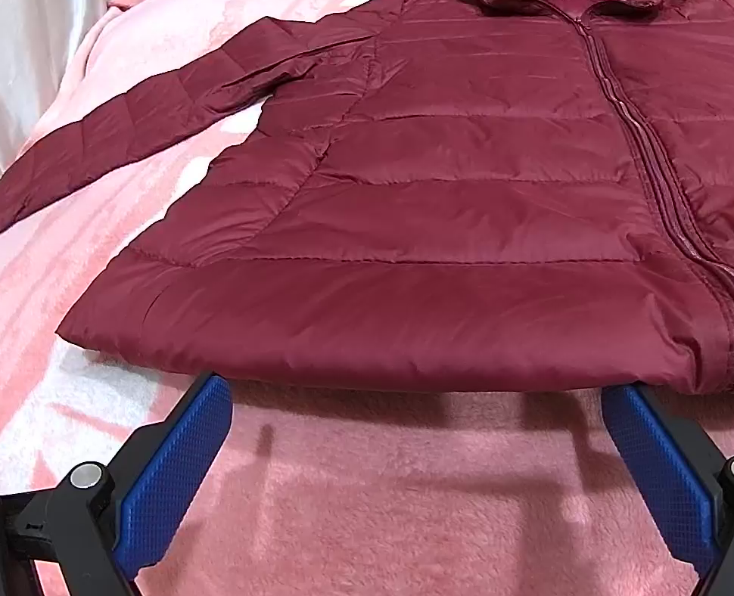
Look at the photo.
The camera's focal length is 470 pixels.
Operator: Please estimate how far the spot at 205,283 lies from the pink blanket at 419,571.
Robot: approx 12.5 centimeters
Operator: What's the length of the vector from the spot at 350,569 to the jacket at 493,191?
Robot: My estimate is 14.9 centimeters.
Operator: Guess how far the pink blanket at 419,571 is from the lens.
Robot: Somewhere near 11.4 centimeters.
Operator: From this vantage point, how far off is the jacket at 493,191?
Robot: It's roughly 18.4 centimeters from the lens.
Operator: Any idea how far the spot at 42,95 is from the spot at 492,111?
Robot: Roughly 60.4 centimeters.
Operator: What's the camera depth reading for the spot at 492,111?
Robot: 23.9 centimeters or so.
Operator: Along the viewing direction, how far away is the spot at 405,141?
Robot: About 23.0 centimeters from the camera.
